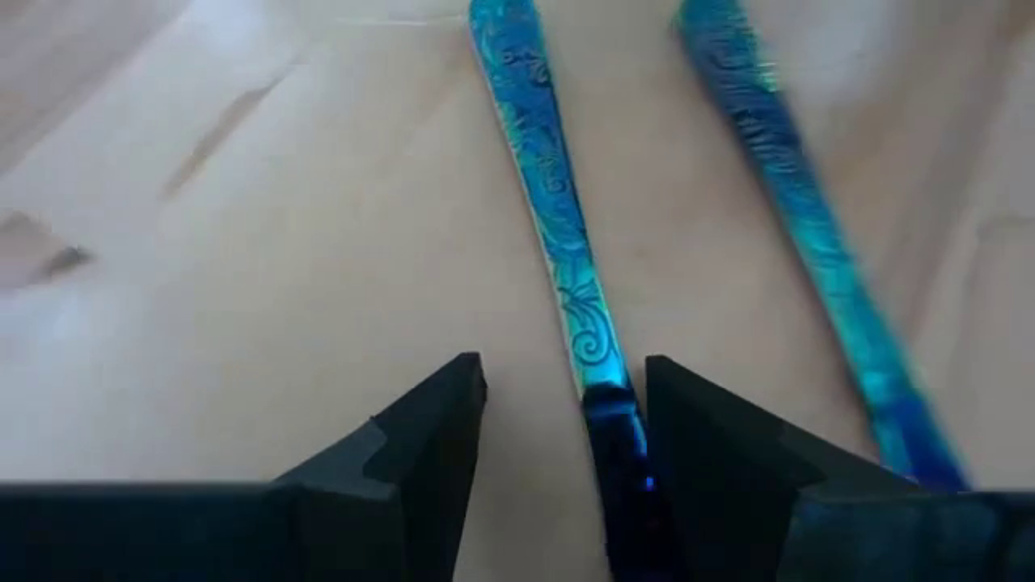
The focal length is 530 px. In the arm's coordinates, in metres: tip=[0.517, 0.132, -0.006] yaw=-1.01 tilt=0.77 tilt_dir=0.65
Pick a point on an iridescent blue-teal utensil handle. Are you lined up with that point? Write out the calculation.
Iridescent blue-teal utensil handle: pixel (557, 277)
Going straight down, the gripper lands at: (564, 377)
Error right in the image ≈ -0.001 m
Error up in the image ≈ 0.019 m
Image right, in the arm's axes = (cos(yaw), sin(yaw)) = (cos(-1.01), sin(-1.01)) = (0.532, -0.847)
Image up, in the arm's axes = (-sin(yaw), cos(yaw)) = (0.847, 0.532)
Move = error right × image right + error up × image up = -0.001 × (0.532, -0.847) + 0.019 × (0.847, 0.532) = (0.016, 0.011) m
Goal = tip + move = (0.517, 0.132) + (0.016, 0.011) = (0.533, 0.143) m
Distance to move = √(0.016² + 0.011²) = 0.019 m
Lined up (within 0.02 m)? 0.019 < 0.02, so yes
